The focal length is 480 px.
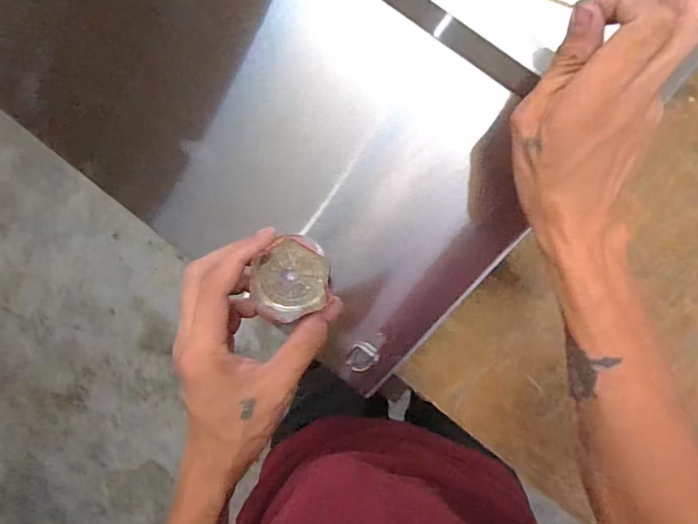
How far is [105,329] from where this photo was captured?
1677 millimetres

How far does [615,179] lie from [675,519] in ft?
0.698

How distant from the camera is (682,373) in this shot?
609mm

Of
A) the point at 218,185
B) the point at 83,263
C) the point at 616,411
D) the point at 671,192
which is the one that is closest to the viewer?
the point at 616,411

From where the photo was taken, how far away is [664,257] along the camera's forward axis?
608 mm

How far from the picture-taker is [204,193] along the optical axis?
2.256 ft

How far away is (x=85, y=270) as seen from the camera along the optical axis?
159.8 cm

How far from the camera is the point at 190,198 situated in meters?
0.674

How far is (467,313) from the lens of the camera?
639 millimetres

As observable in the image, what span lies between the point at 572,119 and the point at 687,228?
43.2cm

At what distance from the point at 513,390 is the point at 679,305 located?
22.0 centimetres

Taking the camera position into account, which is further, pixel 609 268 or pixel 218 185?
pixel 218 185

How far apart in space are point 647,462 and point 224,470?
27.0 cm

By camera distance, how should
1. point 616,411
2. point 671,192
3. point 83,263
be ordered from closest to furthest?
point 616,411, point 671,192, point 83,263

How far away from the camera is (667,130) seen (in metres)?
0.609

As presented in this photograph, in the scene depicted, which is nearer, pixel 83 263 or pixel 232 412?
pixel 232 412

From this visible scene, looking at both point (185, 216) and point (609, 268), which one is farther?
point (185, 216)

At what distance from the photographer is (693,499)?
0.311 metres

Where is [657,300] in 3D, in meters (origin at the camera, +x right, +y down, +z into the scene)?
(0.373, 0.047, 0.609)

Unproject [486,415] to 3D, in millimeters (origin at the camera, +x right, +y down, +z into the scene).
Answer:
(180, 203, 646)

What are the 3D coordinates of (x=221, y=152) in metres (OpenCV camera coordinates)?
(-0.188, -0.160, 0.693)

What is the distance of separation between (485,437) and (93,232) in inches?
55.22

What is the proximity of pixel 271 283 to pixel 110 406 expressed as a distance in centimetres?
173.8
